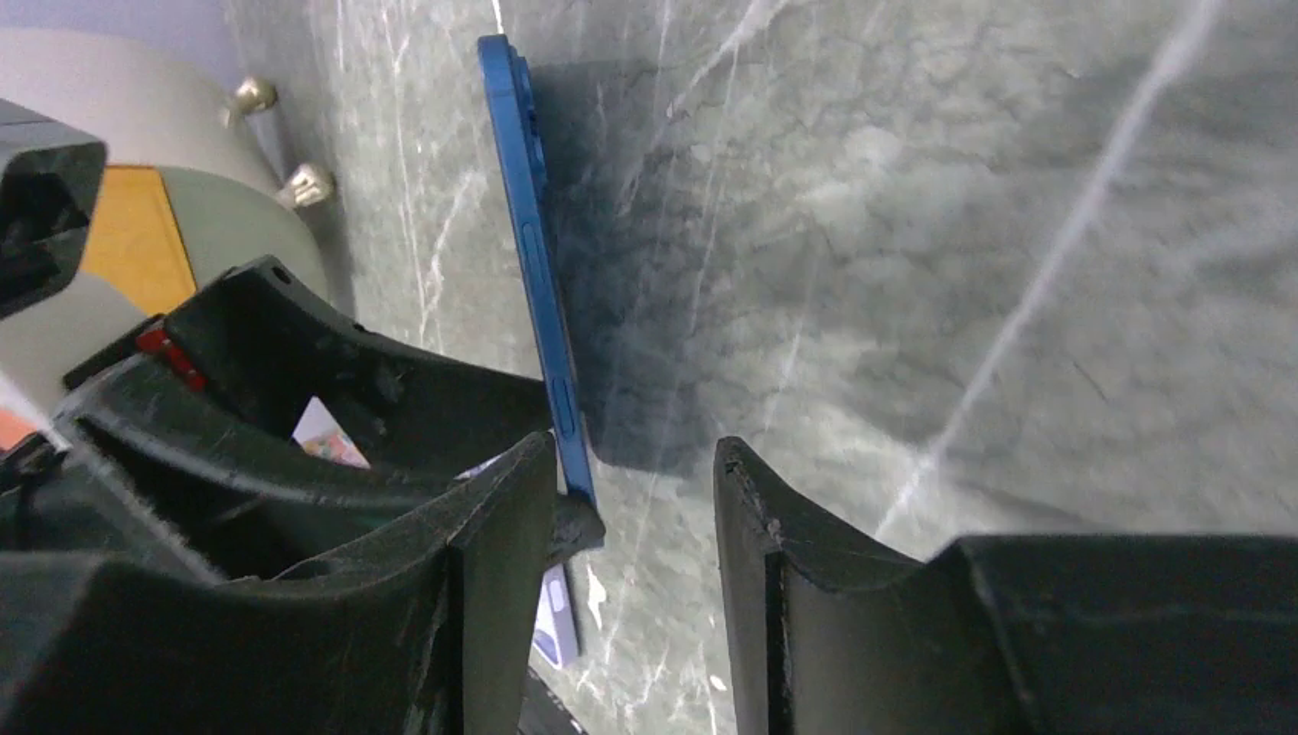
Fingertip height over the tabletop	0.04 metres
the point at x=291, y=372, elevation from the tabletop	0.09 metres
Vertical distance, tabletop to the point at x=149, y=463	0.13 metres
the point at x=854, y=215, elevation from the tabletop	0.00 metres
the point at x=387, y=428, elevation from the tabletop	0.06 metres
